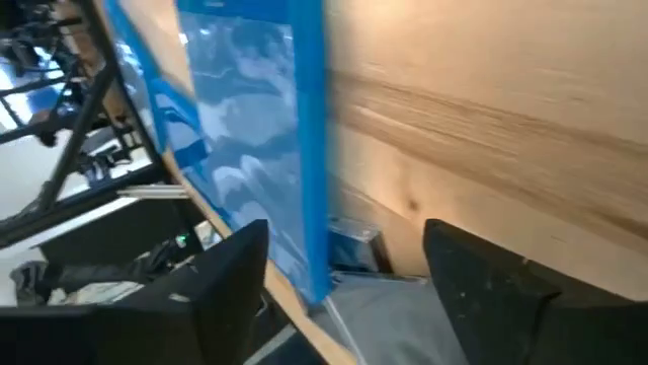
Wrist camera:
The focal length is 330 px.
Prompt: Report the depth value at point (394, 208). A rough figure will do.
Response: 14 centimetres

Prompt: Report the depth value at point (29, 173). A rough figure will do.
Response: 285 centimetres

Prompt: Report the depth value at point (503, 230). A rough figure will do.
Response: 10 centimetres

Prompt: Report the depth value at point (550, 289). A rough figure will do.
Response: 6 centimetres

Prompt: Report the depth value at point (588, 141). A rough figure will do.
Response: 8 centimetres

